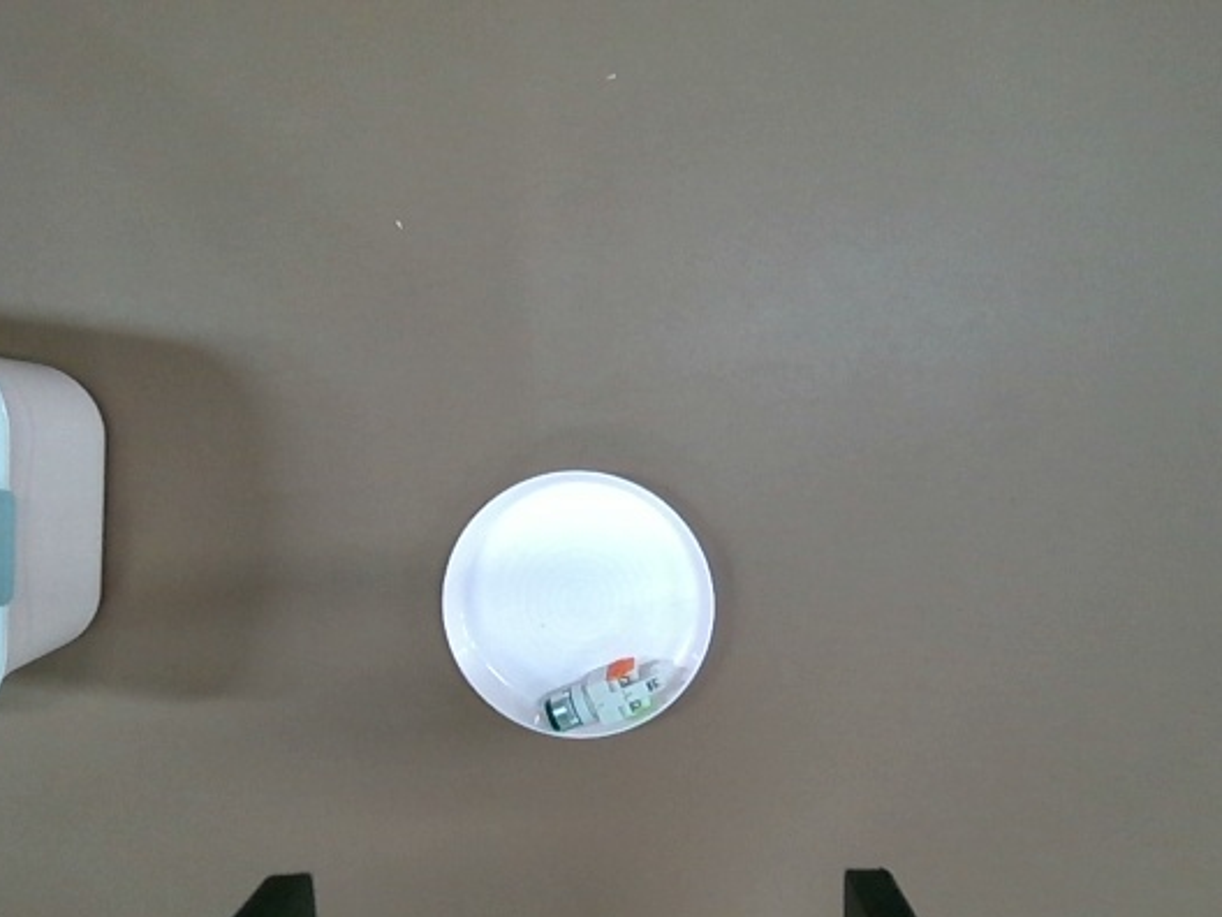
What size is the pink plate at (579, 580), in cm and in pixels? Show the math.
True size ≈ 18.4 cm
Opposite edges: (443, 604), (713, 604)
Apparent size = 713 − 443 = 270 px
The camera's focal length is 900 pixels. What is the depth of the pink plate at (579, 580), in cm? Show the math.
Distance = focal length × true size ÷ apparent size = 900 × 18.4 ÷ 270 = 61.3 cm
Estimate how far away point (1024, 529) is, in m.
0.61
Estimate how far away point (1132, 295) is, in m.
0.58
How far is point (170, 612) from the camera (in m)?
0.64
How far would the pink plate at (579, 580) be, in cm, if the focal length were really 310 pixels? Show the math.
Distance = focal length × true size ÷ apparent size = 310 × 18.4 ÷ 270 = 21.1 cm
